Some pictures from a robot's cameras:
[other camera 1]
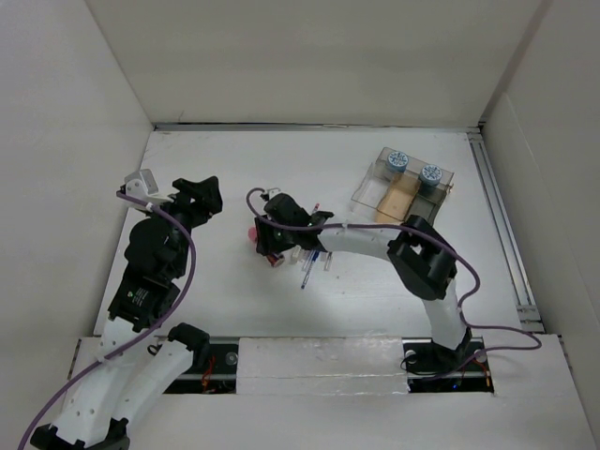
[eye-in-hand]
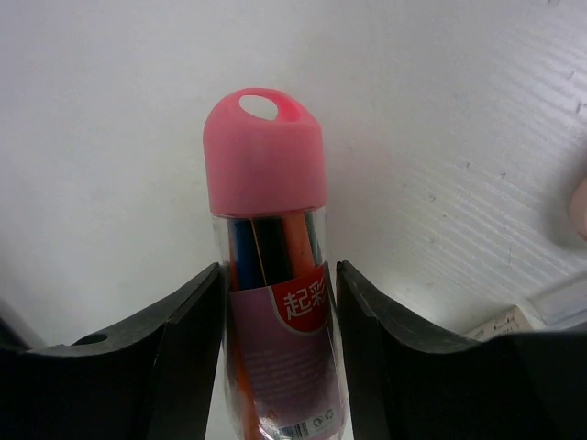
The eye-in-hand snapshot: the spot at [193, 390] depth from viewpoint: 9.3 centimetres
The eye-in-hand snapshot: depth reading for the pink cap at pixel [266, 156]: 11.0 centimetres
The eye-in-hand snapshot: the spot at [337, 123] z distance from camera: 16.9 centimetres
